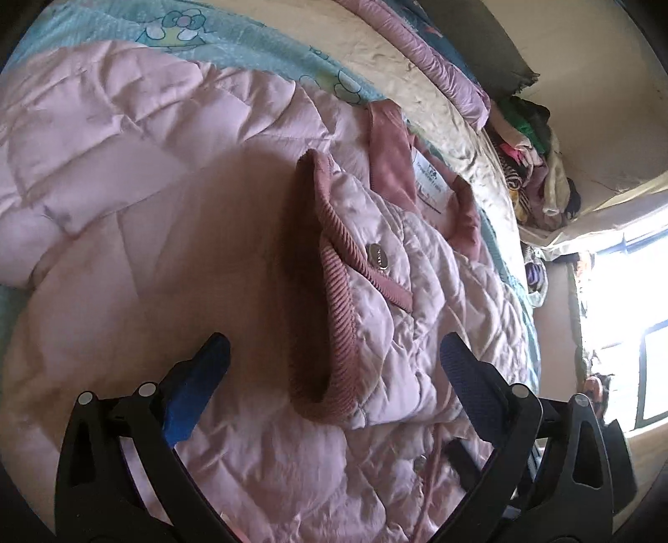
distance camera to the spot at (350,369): 90 mm
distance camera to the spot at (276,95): 164 mm
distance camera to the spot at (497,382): 66 mm
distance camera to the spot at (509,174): 1216 mm
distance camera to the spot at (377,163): 210 mm
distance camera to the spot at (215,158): 122 mm
